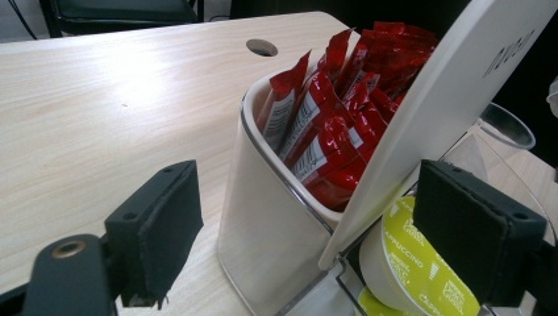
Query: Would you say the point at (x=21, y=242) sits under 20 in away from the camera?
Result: Yes
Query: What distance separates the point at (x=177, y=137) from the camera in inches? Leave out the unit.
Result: 10.8
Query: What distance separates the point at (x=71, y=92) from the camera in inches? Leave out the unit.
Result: 10.8
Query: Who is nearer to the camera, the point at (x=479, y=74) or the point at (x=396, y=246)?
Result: point at (x=479, y=74)
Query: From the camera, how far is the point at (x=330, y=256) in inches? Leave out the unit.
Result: 3.6
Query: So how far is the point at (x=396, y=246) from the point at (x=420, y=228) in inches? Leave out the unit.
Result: 1.3
